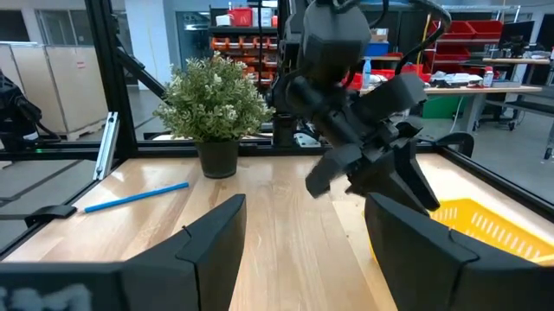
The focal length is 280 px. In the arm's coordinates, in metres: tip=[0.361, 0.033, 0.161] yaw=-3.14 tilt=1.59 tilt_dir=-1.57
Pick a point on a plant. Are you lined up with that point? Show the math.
Plant: pixel (218, 111)
Going straight down, the gripper lands: below the image
Error right in the image ≈ -0.107 m
Error up in the image ≈ 0.347 m
Image right, in the arm's axes = (cos(yaw), sin(yaw)) = (cos(-3.14), sin(-3.14)) = (-1.000, -0.002)
Image up, in the arm's axes = (-sin(yaw), cos(yaw)) = (0.002, -1.000)
Move = error right × image right + error up × image up = -0.107 × (-1.000, -0.002) + 0.347 × (0.002, -1.000) = (0.108, -0.347) m
Target = tip + move = (0.361, 0.033) + (0.108, -0.347) = (0.469, -0.314) m
Length of the move = √(0.108² + (-0.347)²) = 0.363 m
Lined up (within 0.02 m)? 0.363 ≥ 0.02, so no
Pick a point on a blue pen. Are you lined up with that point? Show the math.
Blue pen: pixel (179, 186)
Going straight down, the gripper lands: below the image
Error right in the image ≈ -0.191 m
Error up in the image ≈ 0.357 m
Image right, in the arm's axes = (cos(yaw), sin(yaw)) = (cos(-3.14), sin(-3.14)) = (-1.000, -0.002)
Image up, in the arm's axes = (-sin(yaw), cos(yaw)) = (0.002, -1.000)
Move = error right × image right + error up × image up = -0.191 × (-1.000, -0.002) + 0.357 × (0.002, -1.000) = (0.192, -0.357) m
Target = tip + move = (0.361, 0.033) + (0.192, -0.357) = (0.553, -0.324) m
Length of the move = √(0.192² + (-0.357)²) = 0.405 m
Lined up (within 0.02 m)? 0.405 ≥ 0.02, so no
